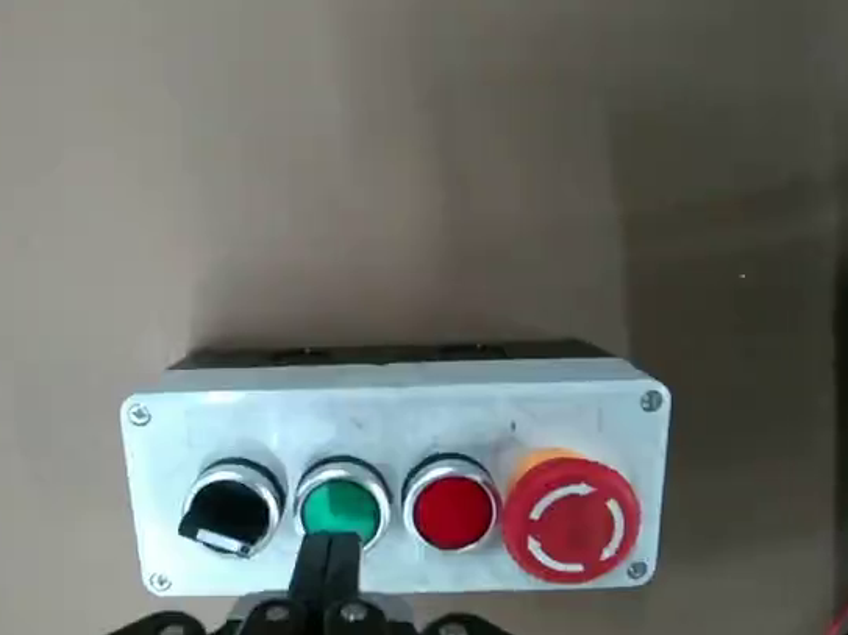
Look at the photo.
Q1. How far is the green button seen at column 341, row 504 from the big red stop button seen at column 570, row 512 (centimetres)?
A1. ~6.6 centimetres

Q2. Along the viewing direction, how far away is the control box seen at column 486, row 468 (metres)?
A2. About 0.186 metres from the camera.

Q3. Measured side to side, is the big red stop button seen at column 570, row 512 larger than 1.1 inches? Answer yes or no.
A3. Yes.

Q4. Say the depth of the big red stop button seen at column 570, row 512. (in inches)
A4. Roughly 6.7 inches from the viewpoint.

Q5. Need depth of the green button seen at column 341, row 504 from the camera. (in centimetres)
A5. About 18.0 centimetres from the camera.

